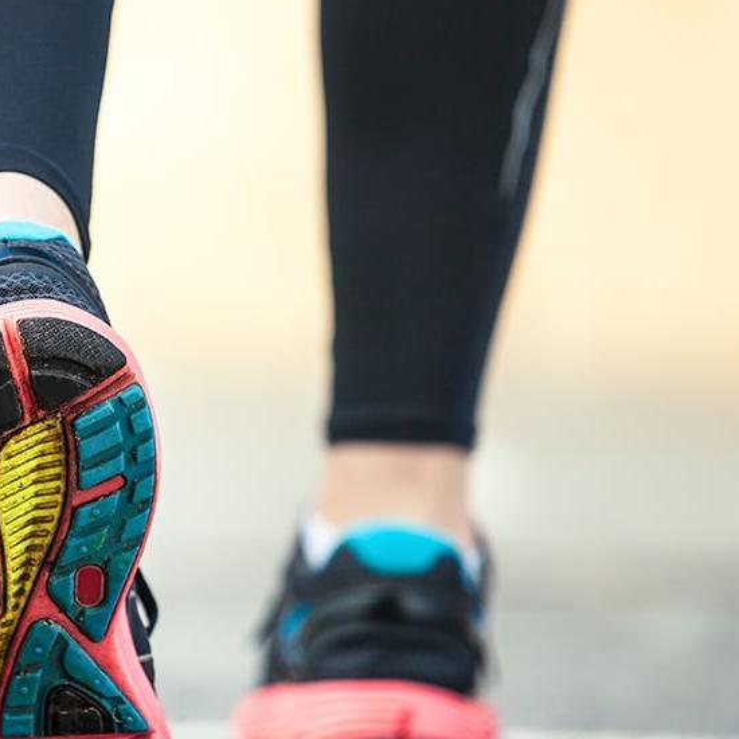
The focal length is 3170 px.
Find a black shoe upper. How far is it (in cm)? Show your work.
Location: (380, 614)
Edge pixels: (265, 625), (483, 603)
Size in the image = sqrt((483 - 265)^2 + (625 - 603)^2) = 219 px
Physical size: about 9.2 cm
Distance from the camera = focal length * physical size / size in the image = 3170 * 9.2 / 219 = 133.2 cm
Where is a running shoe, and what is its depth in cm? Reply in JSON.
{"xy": [24, 551], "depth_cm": 98.8}
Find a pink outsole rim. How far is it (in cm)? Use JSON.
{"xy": [40, 602], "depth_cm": 99.6}
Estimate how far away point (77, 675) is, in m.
1.003
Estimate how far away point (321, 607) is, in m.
1.337
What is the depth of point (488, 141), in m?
1.367
